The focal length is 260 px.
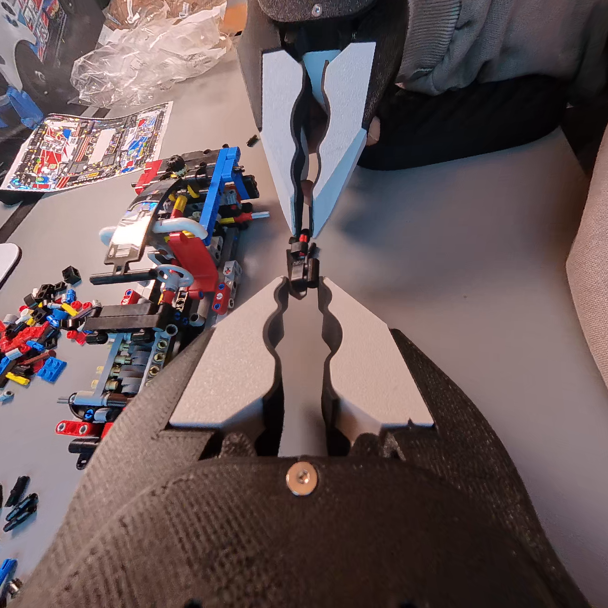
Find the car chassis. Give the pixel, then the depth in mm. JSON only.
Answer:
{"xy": [184, 250], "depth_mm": 177}

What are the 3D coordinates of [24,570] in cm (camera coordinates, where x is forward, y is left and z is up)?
(14.6, 16.0, -15.3)

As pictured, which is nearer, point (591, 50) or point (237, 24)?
point (591, 50)

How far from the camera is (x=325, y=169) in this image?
0.480 feet

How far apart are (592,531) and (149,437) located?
18.3cm

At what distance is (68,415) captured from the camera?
0.186 m

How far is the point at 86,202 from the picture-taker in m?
0.312

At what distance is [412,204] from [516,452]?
17.9 centimetres

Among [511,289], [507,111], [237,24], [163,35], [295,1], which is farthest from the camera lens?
[237,24]

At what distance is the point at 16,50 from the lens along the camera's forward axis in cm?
35.7

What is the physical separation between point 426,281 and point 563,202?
118 mm

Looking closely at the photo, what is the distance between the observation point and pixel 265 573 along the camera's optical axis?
3.9 centimetres

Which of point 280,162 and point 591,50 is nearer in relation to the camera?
point 280,162

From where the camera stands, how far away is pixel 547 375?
140mm

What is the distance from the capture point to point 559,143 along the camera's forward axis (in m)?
0.210

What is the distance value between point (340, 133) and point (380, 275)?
94mm

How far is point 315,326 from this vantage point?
0.181m

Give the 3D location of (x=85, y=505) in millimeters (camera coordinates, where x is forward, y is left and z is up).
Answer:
(49, 42, -39)
